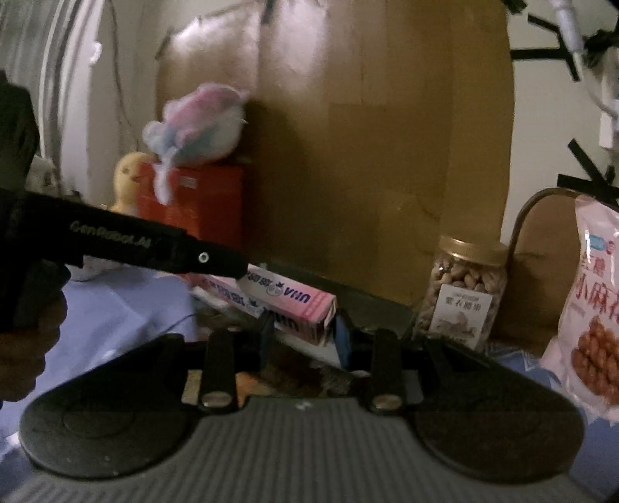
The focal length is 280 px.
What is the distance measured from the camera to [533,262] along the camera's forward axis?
285 millimetres

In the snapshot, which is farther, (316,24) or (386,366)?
(316,24)

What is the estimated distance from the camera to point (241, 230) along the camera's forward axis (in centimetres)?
50.8

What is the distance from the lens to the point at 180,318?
1.173 feet

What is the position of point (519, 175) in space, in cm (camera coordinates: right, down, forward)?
(27.9, -9.3, 28.4)

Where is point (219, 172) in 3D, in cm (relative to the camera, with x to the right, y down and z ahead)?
(-12.9, -11.7, 42.9)

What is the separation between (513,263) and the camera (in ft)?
1.00

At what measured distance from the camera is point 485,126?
0.29 m

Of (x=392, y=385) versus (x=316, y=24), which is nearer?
(x=392, y=385)

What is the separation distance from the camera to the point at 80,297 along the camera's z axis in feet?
1.22

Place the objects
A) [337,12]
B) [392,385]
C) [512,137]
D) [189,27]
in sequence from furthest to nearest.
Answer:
[189,27] → [337,12] → [512,137] → [392,385]

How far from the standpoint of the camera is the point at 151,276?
0.46 m

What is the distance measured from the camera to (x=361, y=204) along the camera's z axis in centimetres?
41.2

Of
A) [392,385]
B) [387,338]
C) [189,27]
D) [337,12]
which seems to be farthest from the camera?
[189,27]

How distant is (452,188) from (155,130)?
1.673ft

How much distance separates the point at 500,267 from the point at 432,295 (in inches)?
3.41

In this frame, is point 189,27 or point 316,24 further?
point 189,27

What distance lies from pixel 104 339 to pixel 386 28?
559 millimetres

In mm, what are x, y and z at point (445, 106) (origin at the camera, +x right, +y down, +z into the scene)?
(185, -181, 305)

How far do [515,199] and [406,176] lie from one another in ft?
0.51

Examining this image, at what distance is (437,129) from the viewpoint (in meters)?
0.32

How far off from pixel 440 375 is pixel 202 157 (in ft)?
1.43

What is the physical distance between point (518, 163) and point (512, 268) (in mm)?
138
